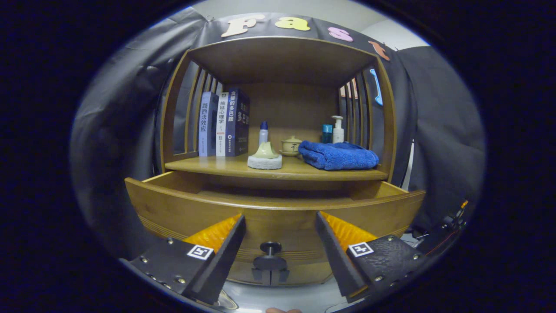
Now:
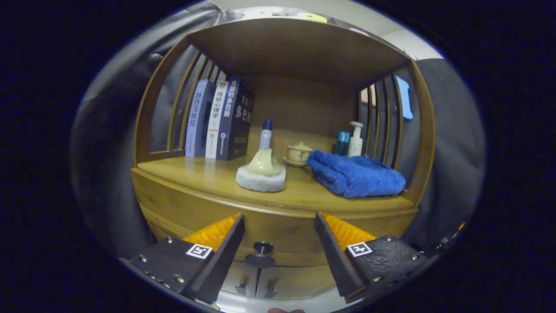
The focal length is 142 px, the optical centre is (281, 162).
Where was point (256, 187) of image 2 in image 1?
[263, 166]
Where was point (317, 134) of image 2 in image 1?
[305, 129]
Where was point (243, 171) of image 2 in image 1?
[252, 157]
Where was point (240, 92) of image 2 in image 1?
[239, 100]
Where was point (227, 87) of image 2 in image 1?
[228, 97]
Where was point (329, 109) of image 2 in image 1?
[314, 107]
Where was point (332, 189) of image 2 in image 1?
[316, 165]
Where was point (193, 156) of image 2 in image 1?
[206, 155]
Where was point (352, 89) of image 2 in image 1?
[332, 87]
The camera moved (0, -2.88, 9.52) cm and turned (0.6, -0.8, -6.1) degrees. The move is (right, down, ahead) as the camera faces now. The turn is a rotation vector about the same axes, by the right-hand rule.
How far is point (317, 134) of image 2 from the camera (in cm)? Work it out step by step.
Same point in image 1: (305, 129)
Lens distortion: too large to triangulate
Depth ≈ 49.3 cm
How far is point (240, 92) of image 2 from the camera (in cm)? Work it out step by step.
Same point in image 1: (239, 100)
Lens distortion: too large to triangulate
Depth ≈ 33.3 cm
